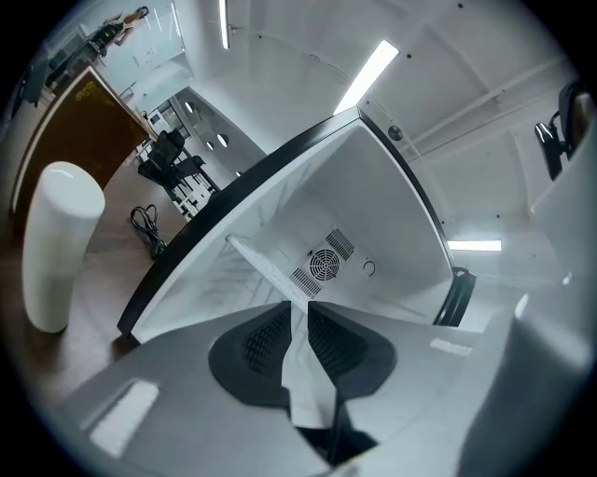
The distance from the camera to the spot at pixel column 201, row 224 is 10.9cm.
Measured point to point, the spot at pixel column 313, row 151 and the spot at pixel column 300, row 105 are 348.8cm apart.
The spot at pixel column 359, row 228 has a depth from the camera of 33.7cm.
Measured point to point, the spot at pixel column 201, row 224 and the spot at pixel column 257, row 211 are 6.6cm apart.
